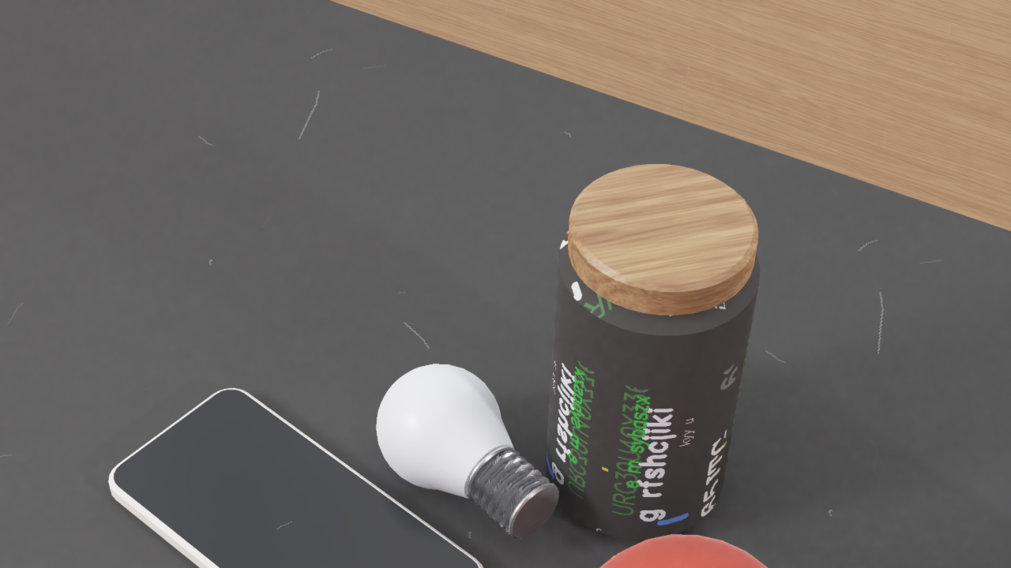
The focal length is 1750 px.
Camera-to-jar at pixel (649, 348) range? A rough figure will do.
Answer:
60 centimetres.
what is distance between pixel (634, 212) and the jar at pixel (649, 348)
A rough figure will do.
Answer:
5 centimetres.
How far from the camera would you say pixel (682, 512) is? A rough figure will do.
Answer:
67 centimetres.
Estimate the true distance between pixel (682, 512) and the bulb at pixel (461, 446). A rough figure will do.
Answer:
9 centimetres.
Checking: how far is pixel (794, 349) from my camera right now? A rough figure will do.
Answer:
75 centimetres.
